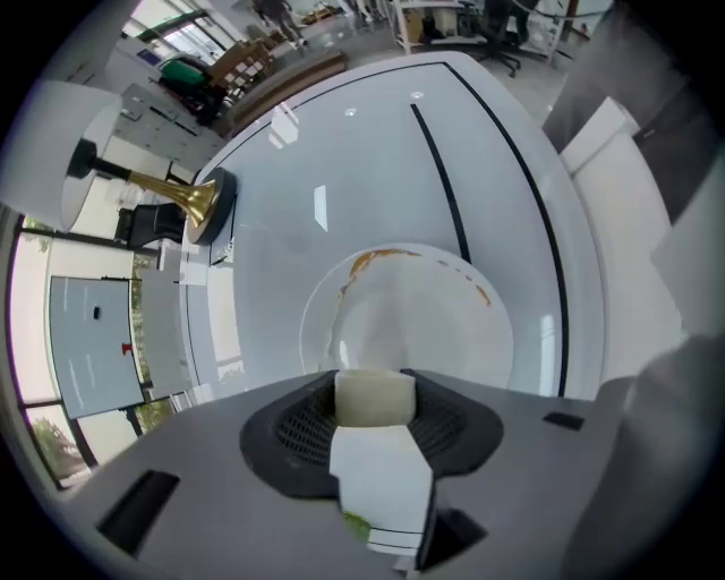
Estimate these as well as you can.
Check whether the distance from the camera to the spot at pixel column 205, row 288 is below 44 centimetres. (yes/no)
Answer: Yes
